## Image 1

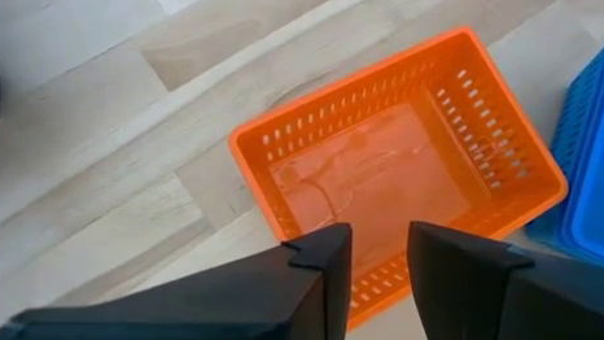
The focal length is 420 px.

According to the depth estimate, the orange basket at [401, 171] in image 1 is 28.2 cm from the camera.
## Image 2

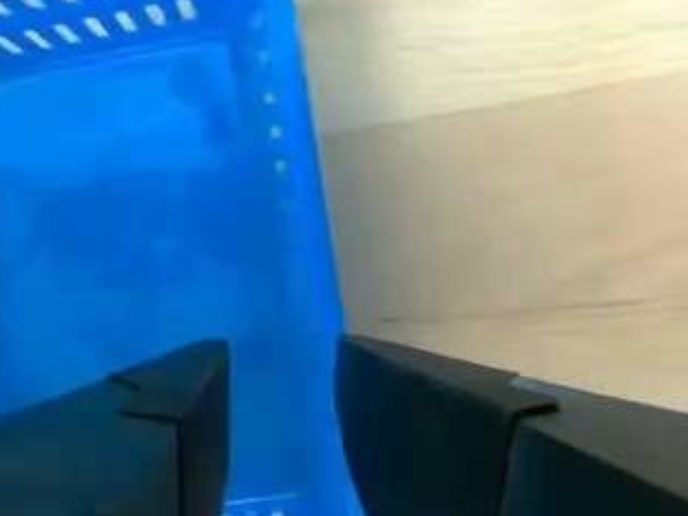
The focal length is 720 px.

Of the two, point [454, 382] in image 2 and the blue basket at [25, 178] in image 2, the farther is the blue basket at [25, 178] in image 2.
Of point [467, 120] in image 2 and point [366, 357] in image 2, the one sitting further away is point [467, 120] in image 2.
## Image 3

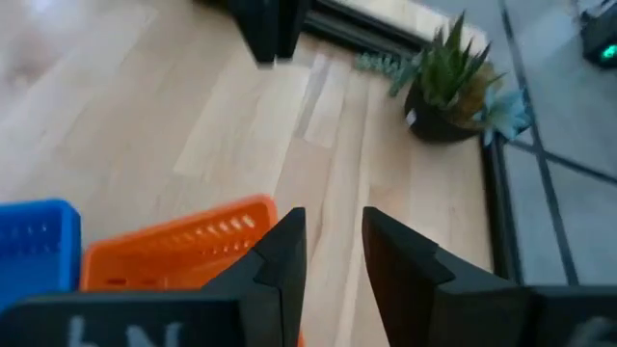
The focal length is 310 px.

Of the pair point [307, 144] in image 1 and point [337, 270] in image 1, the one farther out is point [307, 144] in image 1.
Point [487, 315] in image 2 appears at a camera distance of 18.6 cm.
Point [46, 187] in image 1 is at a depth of 26.7 cm.
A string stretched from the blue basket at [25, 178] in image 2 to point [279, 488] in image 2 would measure 11.3 cm.
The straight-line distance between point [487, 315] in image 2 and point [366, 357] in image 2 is 10.0 cm.
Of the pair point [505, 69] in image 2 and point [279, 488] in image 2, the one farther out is point [279, 488] in image 2.
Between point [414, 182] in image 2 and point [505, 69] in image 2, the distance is 3.3 cm.
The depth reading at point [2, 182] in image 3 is 23.7 cm.
